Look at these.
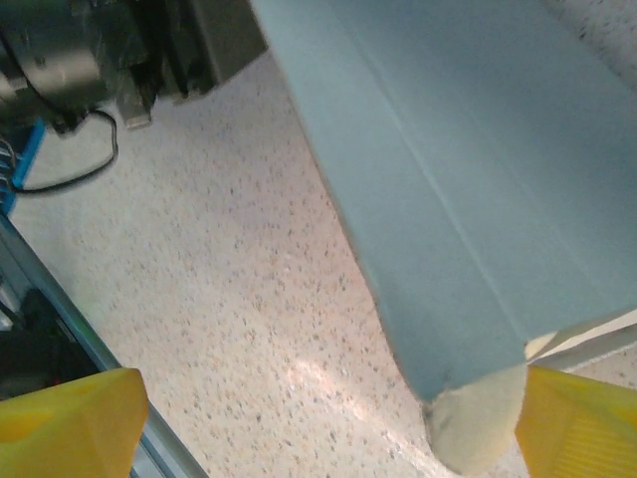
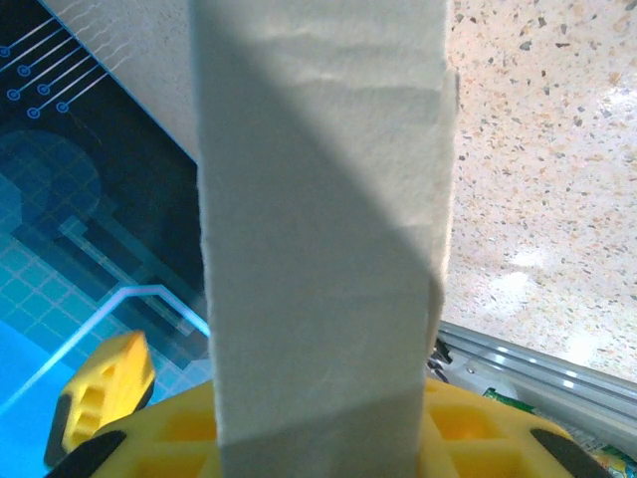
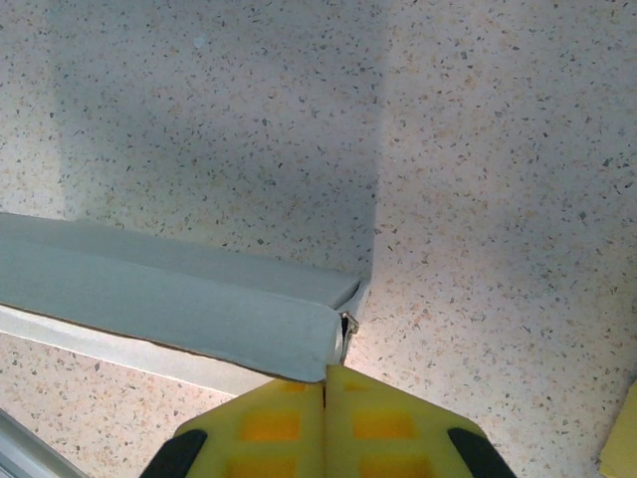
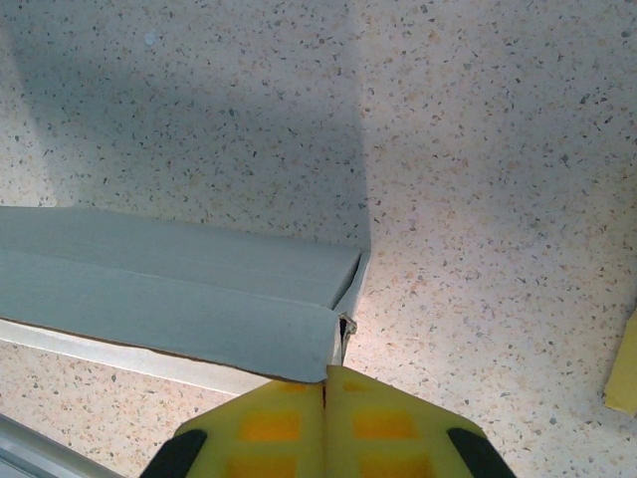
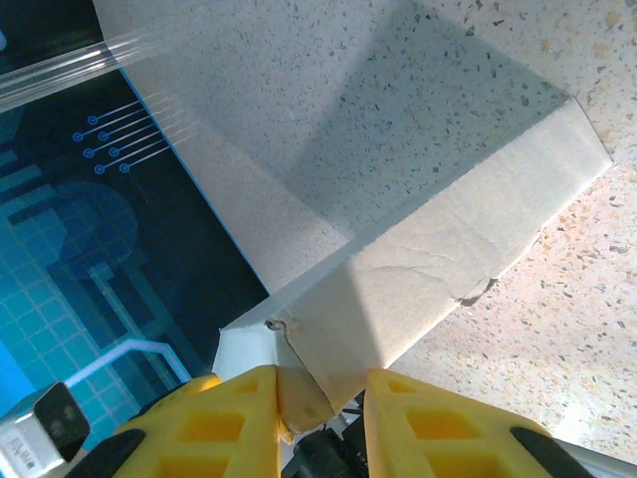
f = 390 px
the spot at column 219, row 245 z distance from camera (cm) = 78.0
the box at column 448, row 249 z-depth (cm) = 11.3
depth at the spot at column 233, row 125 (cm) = 41.3
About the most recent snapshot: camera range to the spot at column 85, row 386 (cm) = 66.4
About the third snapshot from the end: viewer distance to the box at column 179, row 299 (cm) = 9.7
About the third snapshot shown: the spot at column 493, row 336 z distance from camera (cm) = 21.4
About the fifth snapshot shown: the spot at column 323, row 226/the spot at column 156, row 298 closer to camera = spot at column 323, row 226
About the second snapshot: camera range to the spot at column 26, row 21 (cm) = 62.9
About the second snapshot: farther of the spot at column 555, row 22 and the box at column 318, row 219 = spot at column 555, row 22
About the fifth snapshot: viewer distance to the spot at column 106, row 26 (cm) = 63.4
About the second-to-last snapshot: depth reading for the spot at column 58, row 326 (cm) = 9.5
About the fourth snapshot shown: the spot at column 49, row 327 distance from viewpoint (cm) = 9.5
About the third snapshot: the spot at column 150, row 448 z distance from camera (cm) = 24.3
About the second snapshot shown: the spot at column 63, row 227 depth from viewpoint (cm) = 66.1
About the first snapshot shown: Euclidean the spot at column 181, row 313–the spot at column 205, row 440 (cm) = 10.2
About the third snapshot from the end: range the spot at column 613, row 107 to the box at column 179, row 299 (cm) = 24.1
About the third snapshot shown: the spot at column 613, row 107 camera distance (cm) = 21.0
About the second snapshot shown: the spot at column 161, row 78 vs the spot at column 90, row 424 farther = spot at column 161, row 78
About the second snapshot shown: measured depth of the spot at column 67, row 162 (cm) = 65.9
